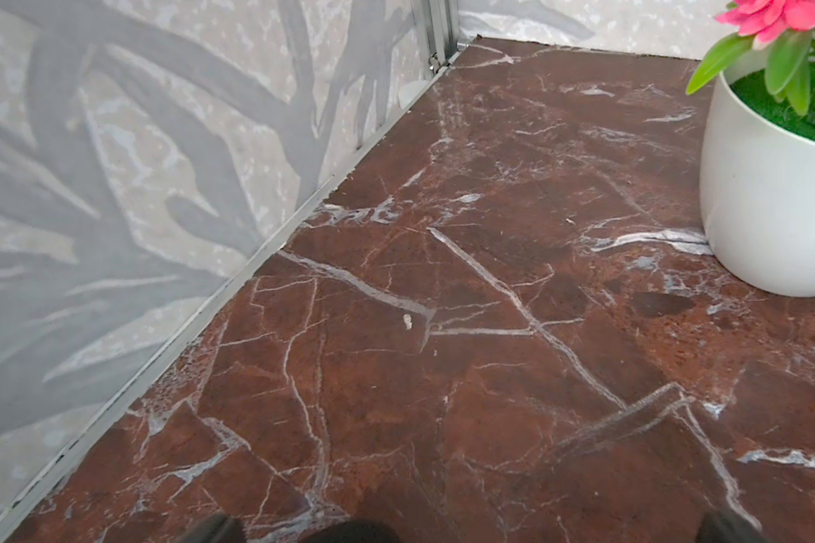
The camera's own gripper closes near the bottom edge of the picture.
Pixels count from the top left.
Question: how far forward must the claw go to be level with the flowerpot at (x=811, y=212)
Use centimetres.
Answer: Looks like 10.0 centimetres.

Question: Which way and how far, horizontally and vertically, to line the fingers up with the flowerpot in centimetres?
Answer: The move is 12.5 centimetres right and 2.8 centimetres up.

